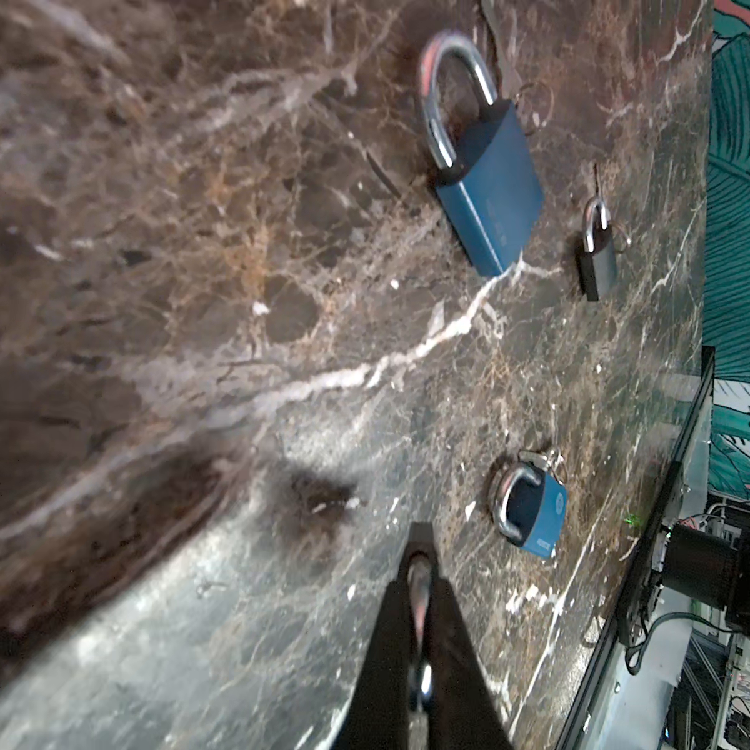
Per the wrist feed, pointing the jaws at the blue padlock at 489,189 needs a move up.
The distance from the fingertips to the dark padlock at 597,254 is 19.6 cm.
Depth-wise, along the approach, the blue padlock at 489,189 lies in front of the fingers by 8.8 cm.
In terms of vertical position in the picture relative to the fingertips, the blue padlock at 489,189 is further up.
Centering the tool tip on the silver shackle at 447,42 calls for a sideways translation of 1.1 cm right.
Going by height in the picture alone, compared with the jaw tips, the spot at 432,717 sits lower.
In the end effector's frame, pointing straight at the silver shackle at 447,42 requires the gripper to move up.
